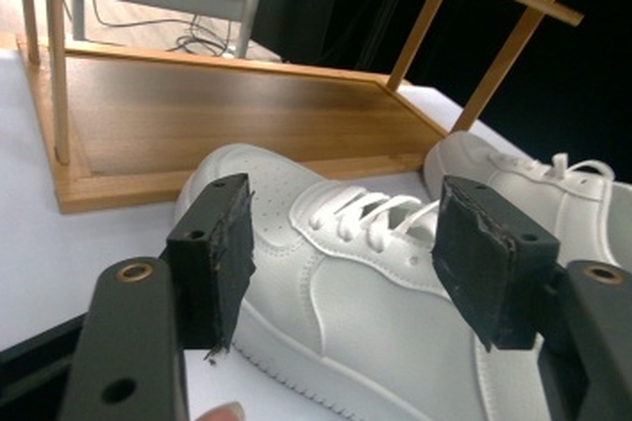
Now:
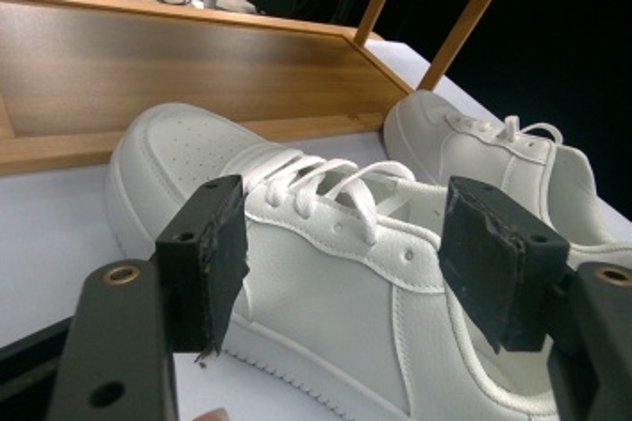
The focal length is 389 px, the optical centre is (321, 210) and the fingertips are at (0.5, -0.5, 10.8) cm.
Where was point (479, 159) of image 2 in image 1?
[528, 197]
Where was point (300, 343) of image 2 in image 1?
[373, 379]
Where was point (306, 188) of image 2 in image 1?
[375, 222]
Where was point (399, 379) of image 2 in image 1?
[483, 420]
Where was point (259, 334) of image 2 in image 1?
[331, 370]
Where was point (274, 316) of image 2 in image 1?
[346, 351]
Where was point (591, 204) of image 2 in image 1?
out of view
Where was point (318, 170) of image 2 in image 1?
[385, 206]
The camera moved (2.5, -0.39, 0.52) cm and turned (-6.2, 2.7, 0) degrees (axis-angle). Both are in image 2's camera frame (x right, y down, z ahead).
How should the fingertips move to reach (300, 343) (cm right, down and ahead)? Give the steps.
Match in image 1: (373, 379)
Lens distortion: small
Without the rotation = (373, 379) rotated by (6.2, -2.7, 0) degrees = (353, 330)
Shift in x = 353 - 300 = 53 px
Pixels from centre = 353 - 321 = 32 px
Depth = (focal length * move right - pixels from centre * move ahead) / shift = (389 * 2.5 - 32 * 0.52) / 53 = (972.5 - 16.64) / 53 = 955.86 / 53 = 18.0 cm
Right of the camera = (x - centre x) * depth / focal length = (300 - 321) * 18.0 / 389 = -1.0 cm
Down from the camera = (y - centre y) * depth / focal length = (343 - 210) * 18.0 / 389 = 6.2 cm
Offset = (right, down, depth) - fingertips = (-1.0, 6.2, 18.0) - (0.5, -0.5, 10.8) = (-1.5, 6.7, 7.2) cm
If I closed now, would that point be between the fingertips? no
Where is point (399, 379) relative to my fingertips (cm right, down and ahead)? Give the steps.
Match in image 1: (483, 420)
Lens distortion: small
Without the rotation = (483, 420) rotated by (6.2, -2.7, 0) degrees = (455, 365)
Shift in x = 455 - 399 = 56 px
Pixels from centre = 455 - 321 = 134 px
Depth = (focal length * move right - pixels from centre * move ahead) / shift = (389 * 2.5 - 134 * 0.52) / 56 = (972.5 - 69.68) / 56 = 902.82 / 56 = 16.1 cm
Right of the camera = (x - centre x) * depth / focal length = (399 - 321) * 16.1 / 389 = 3.2 cm
Down from the camera = (y - centre y) * depth / focal length = (379 - 210) * 16.1 / 389 = 7.0 cm
Offset = (right, down, depth) - fingertips = (3.2, 7.0, 16.1) - (0.5, -0.5, 10.8) = (2.7, 7.5, 5.3) cm
If I closed now, would that point be between the fingertips? no
